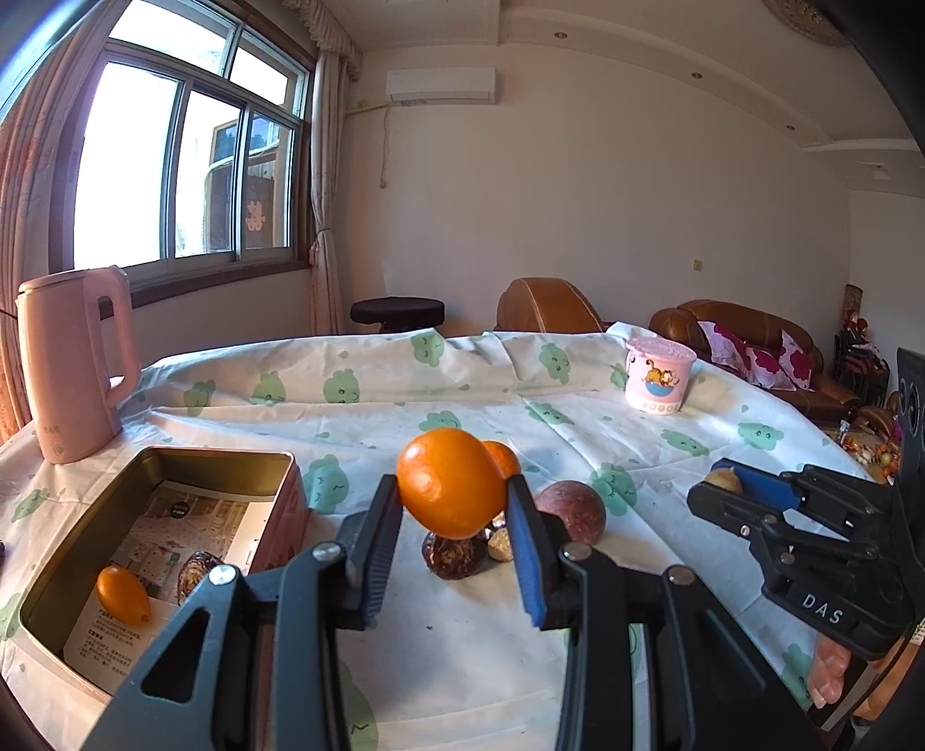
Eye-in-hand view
**Would choosing the round orange at [451, 483] be an error if the request was for whichever of the round orange at [451, 483] and the pink cup is further right in the image?**
Yes

**Which way could the pink cup slide in the image and risk hitting the round orange at [451, 483], right or left?**
Left

